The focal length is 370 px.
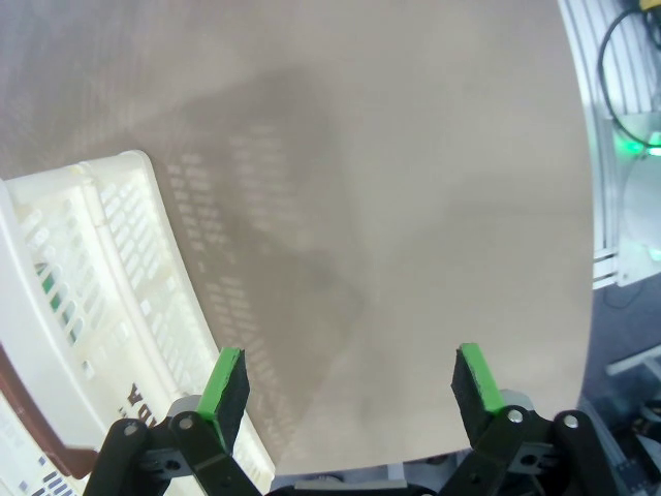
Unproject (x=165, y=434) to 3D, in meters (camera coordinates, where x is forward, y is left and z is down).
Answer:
(0.092, 0.047, 0.052)

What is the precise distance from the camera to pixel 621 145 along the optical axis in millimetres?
367

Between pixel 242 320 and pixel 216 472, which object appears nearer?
pixel 216 472

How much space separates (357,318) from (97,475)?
26.3 centimetres

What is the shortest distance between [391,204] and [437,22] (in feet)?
0.487

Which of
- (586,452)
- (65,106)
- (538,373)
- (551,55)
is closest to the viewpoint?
(586,452)

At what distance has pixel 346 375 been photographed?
339 mm

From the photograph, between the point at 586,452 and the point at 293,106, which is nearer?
the point at 586,452

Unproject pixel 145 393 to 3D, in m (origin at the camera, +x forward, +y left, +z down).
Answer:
(0.224, 0.126, 0.095)

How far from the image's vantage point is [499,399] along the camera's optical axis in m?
0.095

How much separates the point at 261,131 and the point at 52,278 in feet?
0.596

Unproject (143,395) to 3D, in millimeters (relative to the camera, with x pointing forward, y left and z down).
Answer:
(222, 127, 96)

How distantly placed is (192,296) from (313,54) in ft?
0.736

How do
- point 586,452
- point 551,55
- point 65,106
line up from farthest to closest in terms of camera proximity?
point 65,106 > point 551,55 > point 586,452

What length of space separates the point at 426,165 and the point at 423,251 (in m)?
0.069

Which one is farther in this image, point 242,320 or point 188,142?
point 242,320

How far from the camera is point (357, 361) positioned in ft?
1.094

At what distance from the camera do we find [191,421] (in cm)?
9.4

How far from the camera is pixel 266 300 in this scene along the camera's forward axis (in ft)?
1.044

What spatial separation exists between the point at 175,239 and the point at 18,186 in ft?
0.544

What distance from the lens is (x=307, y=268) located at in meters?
0.307

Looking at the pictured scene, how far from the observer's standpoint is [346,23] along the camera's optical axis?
0.796 feet

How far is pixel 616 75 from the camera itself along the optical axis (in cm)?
34.2
